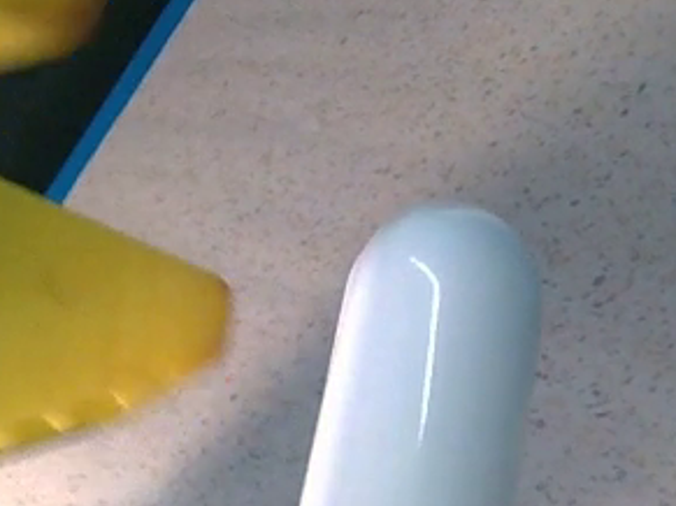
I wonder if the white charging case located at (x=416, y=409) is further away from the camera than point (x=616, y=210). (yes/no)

No

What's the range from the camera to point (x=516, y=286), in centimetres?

Approx. 9.3 centimetres

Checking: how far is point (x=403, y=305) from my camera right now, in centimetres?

Approx. 9.1 centimetres

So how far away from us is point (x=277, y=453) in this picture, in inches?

Approx. 14.6 inches

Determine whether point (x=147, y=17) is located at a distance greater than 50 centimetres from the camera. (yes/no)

Yes

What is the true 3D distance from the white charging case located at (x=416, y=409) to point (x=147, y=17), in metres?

Approx. 0.719 metres

